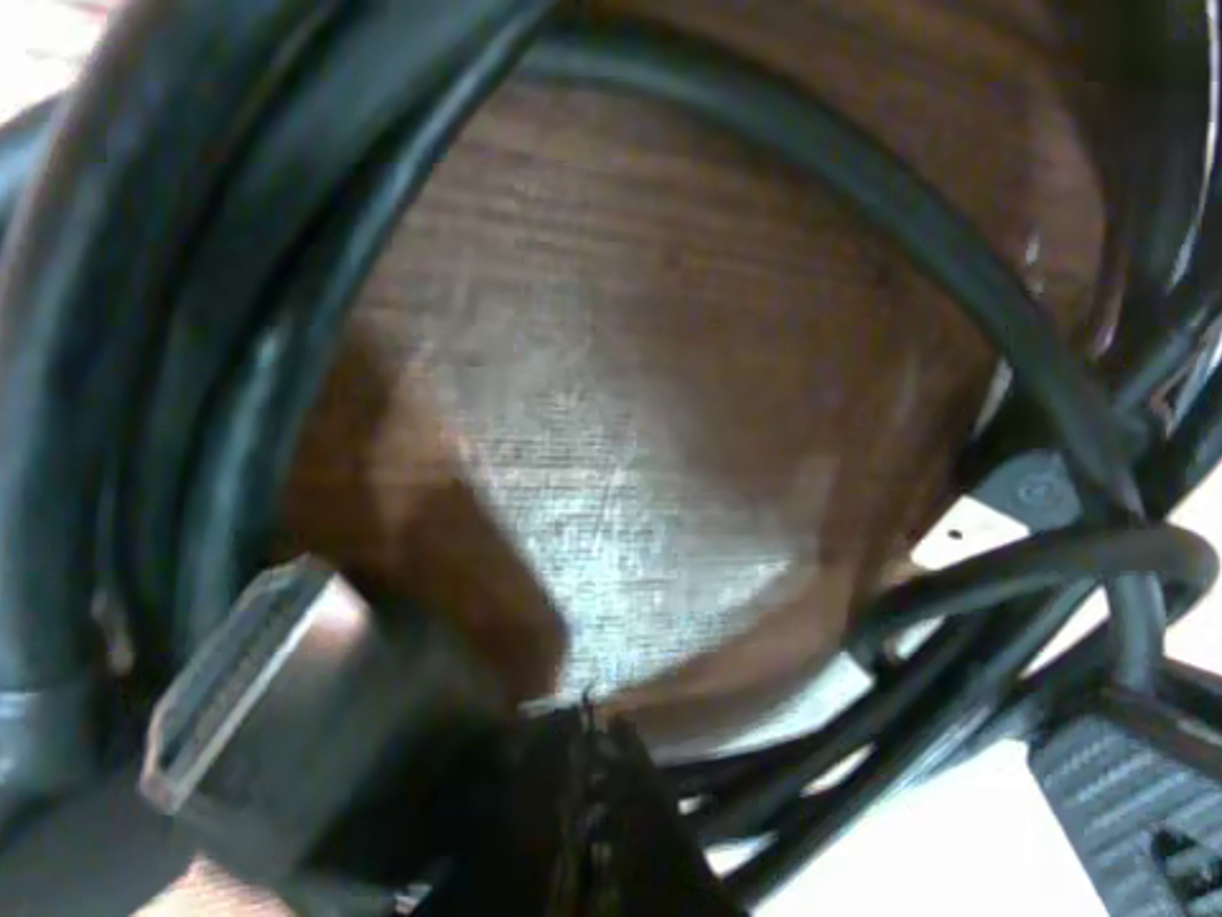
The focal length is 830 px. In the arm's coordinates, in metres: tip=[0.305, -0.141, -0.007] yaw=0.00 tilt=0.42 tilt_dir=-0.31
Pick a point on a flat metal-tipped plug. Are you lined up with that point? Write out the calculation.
Flat metal-tipped plug: pixel (240, 676)
Going straight down, the gripper lands at: (560, 694)
Gap right in the image ~ -0.031 m
Gap up in the image ~ 0.033 m
Image right, in the arm's axes = (cos(yaw), sin(yaw)) = (cos(0.00), sin(0.00)) = (1.000, 0.000)
Image up, in the arm's axes = (-sin(yaw), cos(yaw)) = (0.000, 1.000)
Move = gap right * image right + gap up * image up = -0.031 * (1.000, 0.000) + 0.033 * (0.000, 1.000) = (-0.031, 0.033) m
Target = tip + move = (0.305, -0.141) + (-0.031, 0.033) = (0.274, -0.108) m
Distance to move = sqrt((-0.031)**2 + 0.033**2) = 0.045 m
Lined up (within 0.02 m)? 0.045 >= 0.02, so no
